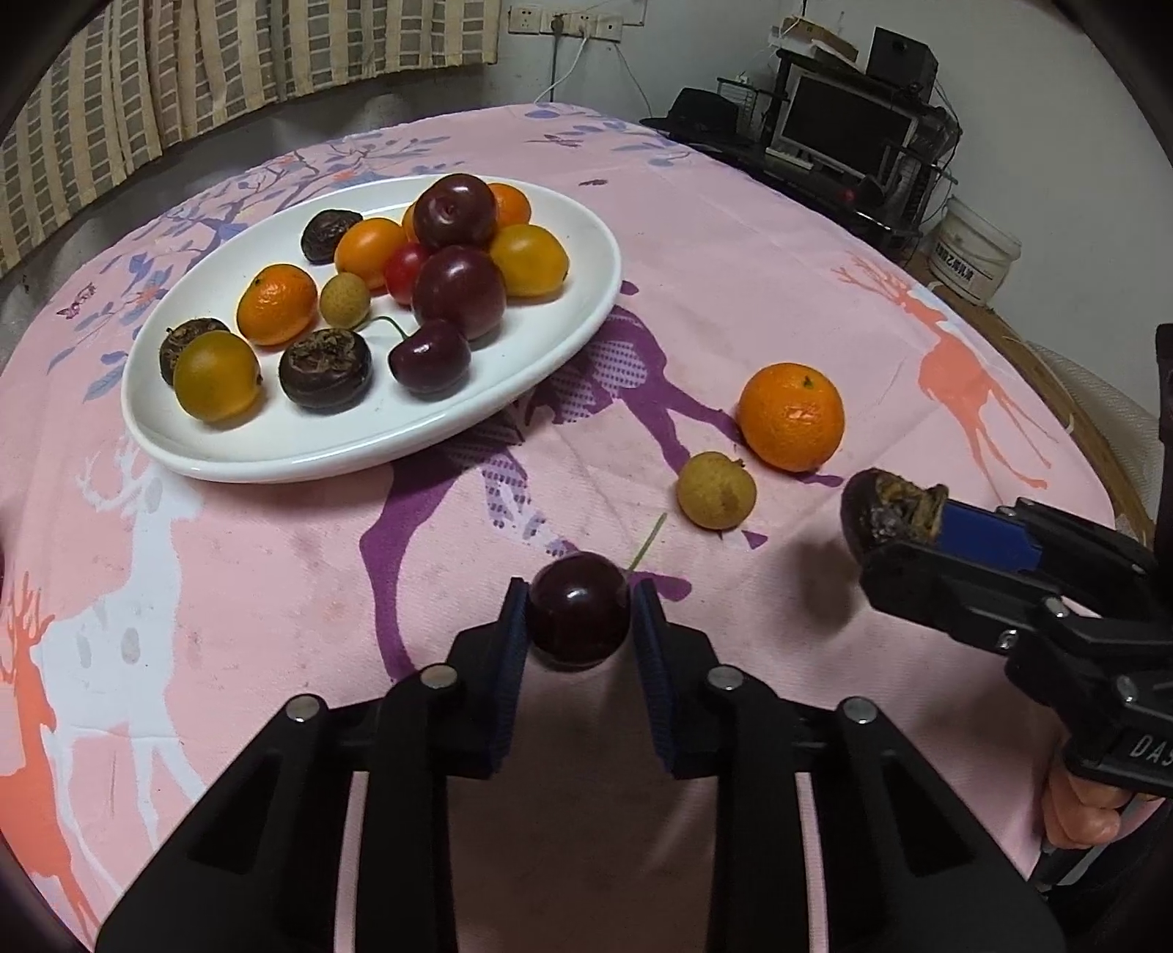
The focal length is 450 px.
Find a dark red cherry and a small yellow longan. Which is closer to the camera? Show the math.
Dark red cherry: pixel (580, 613), depth ≈ 10.5 cm
Small yellow longan: pixel (715, 490), depth ≈ 13.4 cm
Compare the depths: 10.5 < 13.4
Answer: dark red cherry
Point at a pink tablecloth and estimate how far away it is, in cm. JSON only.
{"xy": [770, 243], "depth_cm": 29.4}
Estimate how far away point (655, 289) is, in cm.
23.4
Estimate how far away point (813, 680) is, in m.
0.12
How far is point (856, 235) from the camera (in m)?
0.78
